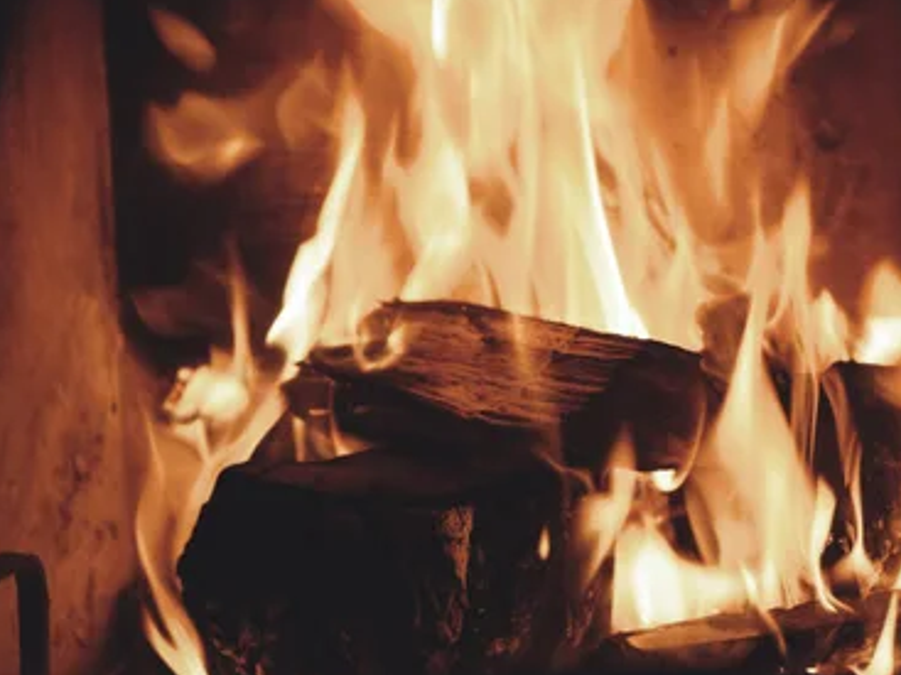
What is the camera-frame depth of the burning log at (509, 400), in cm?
99.2
